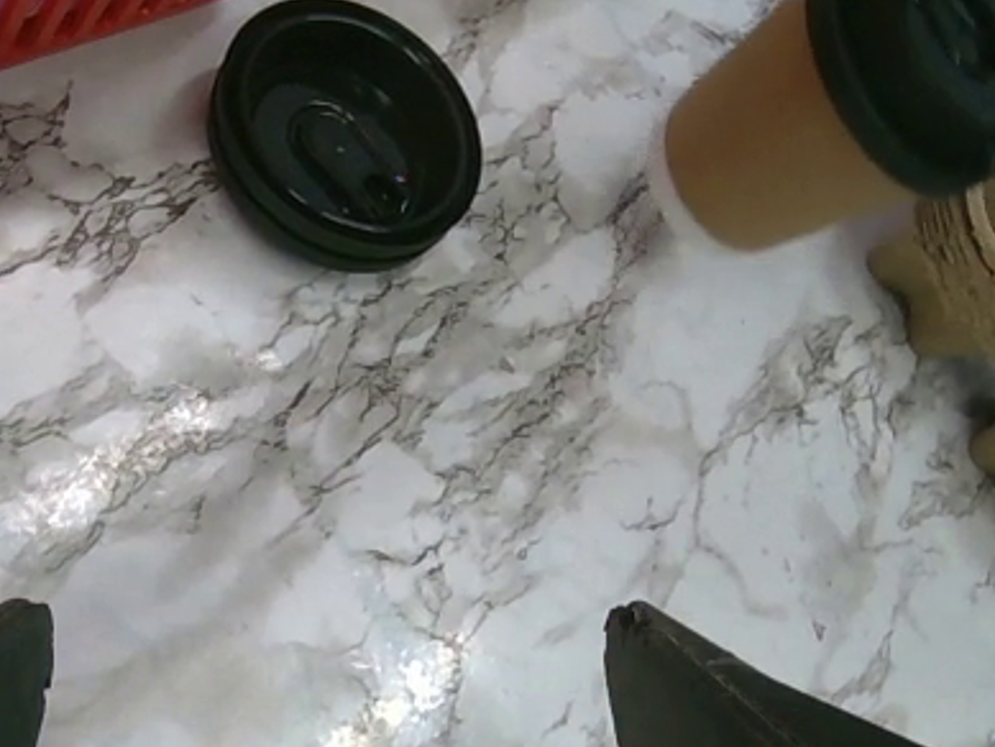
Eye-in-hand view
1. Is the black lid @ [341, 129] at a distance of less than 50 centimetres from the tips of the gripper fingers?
yes
